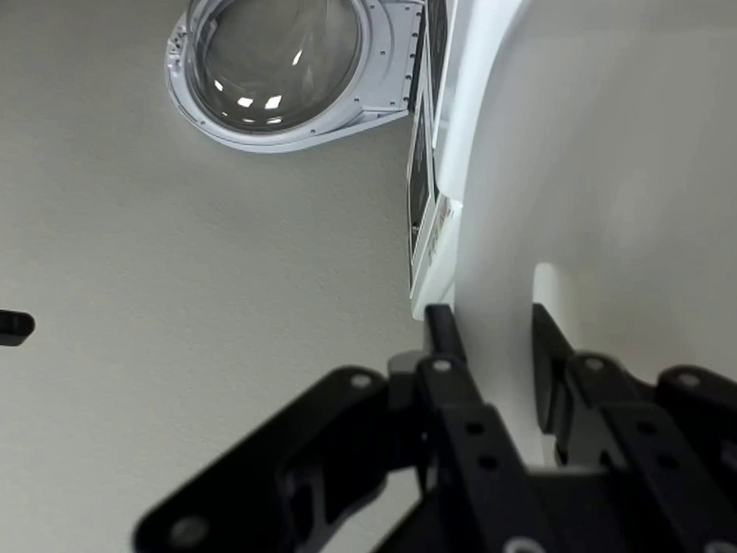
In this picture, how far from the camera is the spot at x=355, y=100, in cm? 118.1 cm.
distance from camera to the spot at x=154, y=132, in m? 1.318 m.
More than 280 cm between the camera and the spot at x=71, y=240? Nope.
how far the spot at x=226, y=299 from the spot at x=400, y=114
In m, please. 0.546 m.
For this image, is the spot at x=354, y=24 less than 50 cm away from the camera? Nope.
